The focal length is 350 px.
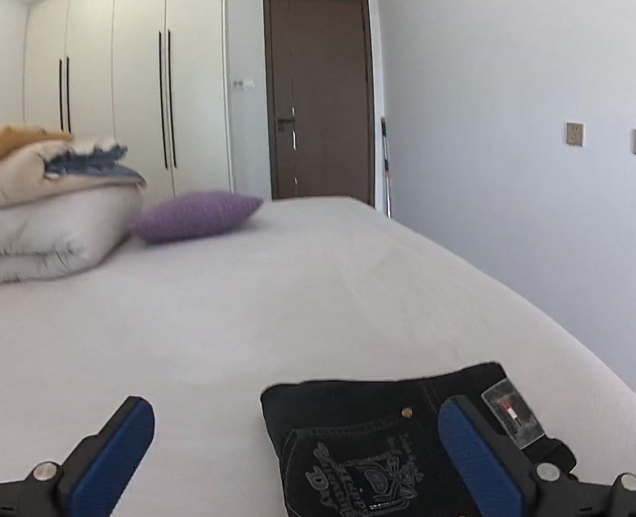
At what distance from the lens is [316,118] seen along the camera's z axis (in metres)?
2.906

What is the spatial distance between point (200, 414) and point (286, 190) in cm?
283.2

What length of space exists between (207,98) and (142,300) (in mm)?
2016

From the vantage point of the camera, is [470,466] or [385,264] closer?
[470,466]

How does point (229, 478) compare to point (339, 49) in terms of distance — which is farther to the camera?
point (339, 49)

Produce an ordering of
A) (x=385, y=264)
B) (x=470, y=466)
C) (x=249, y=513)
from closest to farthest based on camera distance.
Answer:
(x=470, y=466)
(x=249, y=513)
(x=385, y=264)

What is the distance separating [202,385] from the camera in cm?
38.3

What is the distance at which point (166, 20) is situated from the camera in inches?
75.27

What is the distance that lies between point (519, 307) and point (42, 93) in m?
3.156

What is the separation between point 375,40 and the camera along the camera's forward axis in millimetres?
2737

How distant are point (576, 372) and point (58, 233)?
3.689ft

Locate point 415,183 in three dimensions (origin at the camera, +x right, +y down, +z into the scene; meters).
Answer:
(0.741, -0.576, 2.525)

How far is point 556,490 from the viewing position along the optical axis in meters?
0.053

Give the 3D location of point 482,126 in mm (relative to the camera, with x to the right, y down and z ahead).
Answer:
(888, -729, 1634)

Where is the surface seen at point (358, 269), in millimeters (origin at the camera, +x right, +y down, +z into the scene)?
(83, 23, 709)

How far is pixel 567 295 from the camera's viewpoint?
47.36 inches

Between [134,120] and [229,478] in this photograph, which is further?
[134,120]

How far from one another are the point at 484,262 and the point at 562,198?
0.685 meters

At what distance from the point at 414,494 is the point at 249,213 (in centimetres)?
95.3

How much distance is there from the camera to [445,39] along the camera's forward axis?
1.764 m

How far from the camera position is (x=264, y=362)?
423mm

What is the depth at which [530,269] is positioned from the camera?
1421 millimetres

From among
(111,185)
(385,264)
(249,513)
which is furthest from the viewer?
(111,185)
